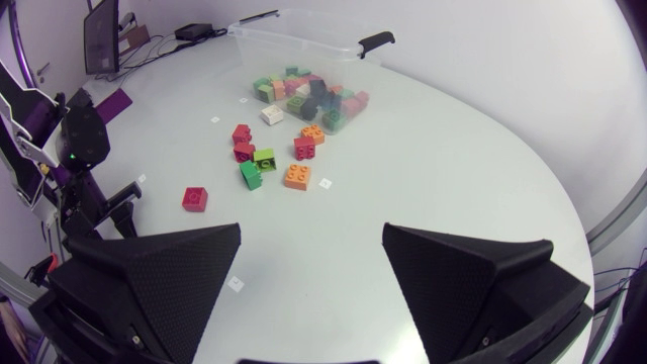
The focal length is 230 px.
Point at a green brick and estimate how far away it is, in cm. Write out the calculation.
Location: (250, 172)
Edges: (245, 162), (258, 186)
Size in the image = √((258 − 245)² + (186 − 162)²) = 27 px
Actual size ≈ 4.1 cm
Depth = focal length × actual size / size in the image = 230 × 4.1 / 27 = 34.9 cm
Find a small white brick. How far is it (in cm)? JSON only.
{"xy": [270, 112], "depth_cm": 43.0}
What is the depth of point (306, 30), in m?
0.460
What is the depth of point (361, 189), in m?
0.344
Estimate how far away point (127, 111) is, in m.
0.506
